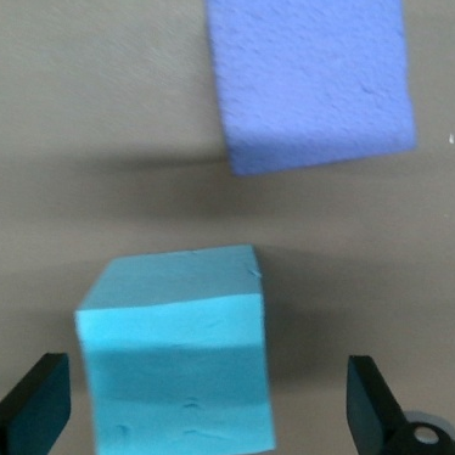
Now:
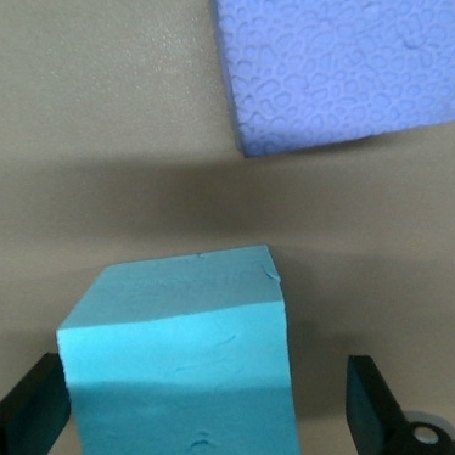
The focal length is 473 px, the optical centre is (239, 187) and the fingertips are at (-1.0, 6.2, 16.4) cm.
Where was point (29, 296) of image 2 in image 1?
[48, 281]
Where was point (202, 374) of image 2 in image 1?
[193, 350]
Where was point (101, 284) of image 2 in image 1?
[110, 273]
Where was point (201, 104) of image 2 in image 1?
[198, 121]
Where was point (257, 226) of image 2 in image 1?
[245, 228]
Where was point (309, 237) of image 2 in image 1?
[289, 238]
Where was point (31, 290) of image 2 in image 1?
[49, 276]
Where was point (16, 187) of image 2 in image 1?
[35, 187]
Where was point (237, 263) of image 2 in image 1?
[225, 260]
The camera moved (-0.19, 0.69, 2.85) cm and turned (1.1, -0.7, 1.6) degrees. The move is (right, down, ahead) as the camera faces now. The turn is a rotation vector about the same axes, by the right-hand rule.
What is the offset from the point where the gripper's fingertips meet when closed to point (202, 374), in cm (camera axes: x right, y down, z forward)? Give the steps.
In image 1: (193, 350)
Lens distortion: small
With the camera's turn undone = (193, 350) rotated by (-1.1, 0.7, -1.6) degrees = (203, 361)
Parallax in y = 361 - 374 = -13 px
Pixels from centre = 361 - 187 = 174 px
Depth = (focal length * move down - pixels from centre * move ahead) / parallax = (473 * 0.69 - 174 * 2.85) / (-13) = (326.37 - 495.9) / (-13) = -169.53 / (-13) = 13.0 cm
Right of the camera = (x - centre x) * depth / focal length = (202 - 239) * 13.0 / 473 = -1.0 cm
Down from the camera = (y - centre y) * depth / focal length = (374 - 187) * 13.0 / 473 = 5.1 cm
Offset = (right, down, depth) - fingertips = (-1.0, 5.1, 13.0) - (-1.0, 6.2, 16.4) = (0.0, -1.1, -3.4) cm
Between the fingers? maybe
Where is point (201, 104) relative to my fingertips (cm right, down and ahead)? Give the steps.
In image 1: (198, 121)
Lens distortion: small
With the camera's turn undone = (198, 121) rotated by (-1.1, 0.7, -1.6) degrees = (202, 131)
Parallax in y = 131 - 104 = 27 px
Pixels from centre = 131 - 187 = -56 px
Depth = (focal length * move down - pixels from centre * move ahead) / parallax = (473 * 0.69 - (-56) * 2.85) / 27 = (326.37 - (-159.6)) / 27 = 485.97 / 27 = 18.0 cm
Right of the camera = (x - centre x) * depth / focal length = (201 - 239) * 18.0 / 473 = -1.4 cm
Down from the camera = (y - centre y) * depth / focal length = (104 - 187) * 18.0 / 473 = -3.2 cm
Offset = (right, down, depth) - fingertips = (-1.4, -3.2, 18.0) - (-1.0, 6.2, 16.4) = (-0.4, -9.4, 1.6) cm
Between the fingers? no
